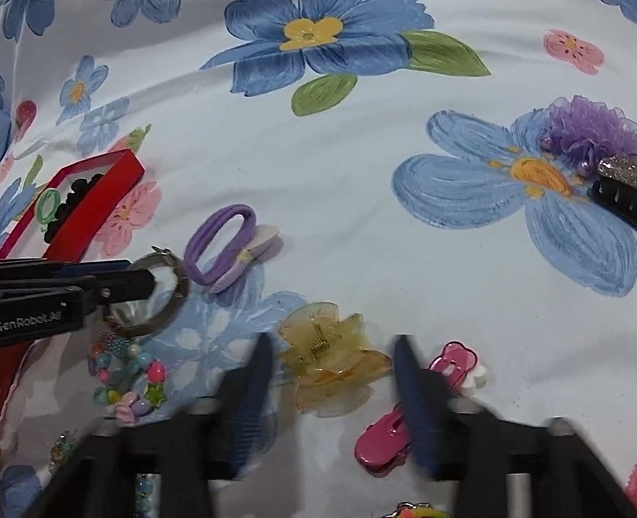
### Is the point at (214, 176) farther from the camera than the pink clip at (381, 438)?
yes

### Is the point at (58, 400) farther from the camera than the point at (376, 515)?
yes

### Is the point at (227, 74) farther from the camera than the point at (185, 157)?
yes

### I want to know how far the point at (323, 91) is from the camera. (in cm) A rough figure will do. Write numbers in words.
twenty-seven centimetres

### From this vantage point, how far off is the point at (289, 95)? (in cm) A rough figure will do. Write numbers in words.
twenty-seven centimetres

